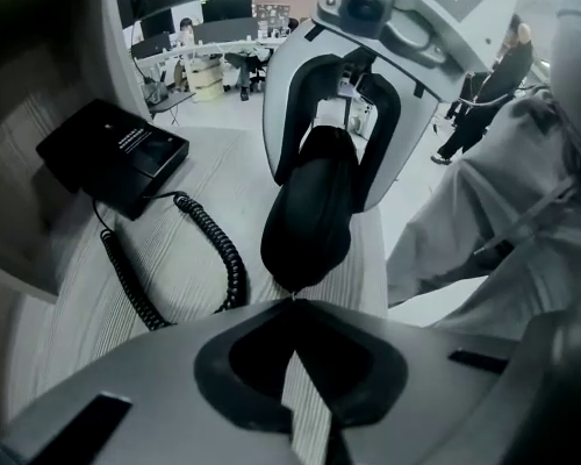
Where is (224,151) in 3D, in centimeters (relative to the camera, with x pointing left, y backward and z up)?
(9.2, -21.8, 11.1)

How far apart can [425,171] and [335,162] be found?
2.015 m

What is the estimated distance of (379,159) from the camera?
0.099 m

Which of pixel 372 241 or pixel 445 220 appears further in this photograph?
pixel 445 220

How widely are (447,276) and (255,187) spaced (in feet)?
1.505

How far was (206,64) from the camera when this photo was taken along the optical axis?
62.38 inches

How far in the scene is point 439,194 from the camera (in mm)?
299

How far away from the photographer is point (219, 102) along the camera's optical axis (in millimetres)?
1966

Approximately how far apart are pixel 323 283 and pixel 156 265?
0.148m

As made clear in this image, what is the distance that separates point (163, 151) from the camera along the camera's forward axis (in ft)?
0.551

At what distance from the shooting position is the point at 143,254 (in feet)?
0.458

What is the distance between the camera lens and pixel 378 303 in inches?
5.29

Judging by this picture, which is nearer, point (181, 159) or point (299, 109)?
point (299, 109)

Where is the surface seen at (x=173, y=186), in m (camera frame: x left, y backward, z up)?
(0.140, -0.181, 0.052)

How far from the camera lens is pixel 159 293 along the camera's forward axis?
125 mm

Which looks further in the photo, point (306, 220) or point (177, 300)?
point (177, 300)

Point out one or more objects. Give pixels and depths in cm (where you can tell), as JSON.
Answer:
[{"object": "black box", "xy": [113, 155]}, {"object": "striped desk", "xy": [70, 303]}, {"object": "coiled cord", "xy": [231, 258]}, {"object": "case", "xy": [307, 215], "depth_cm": 9.3}]

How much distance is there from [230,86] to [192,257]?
322.6cm
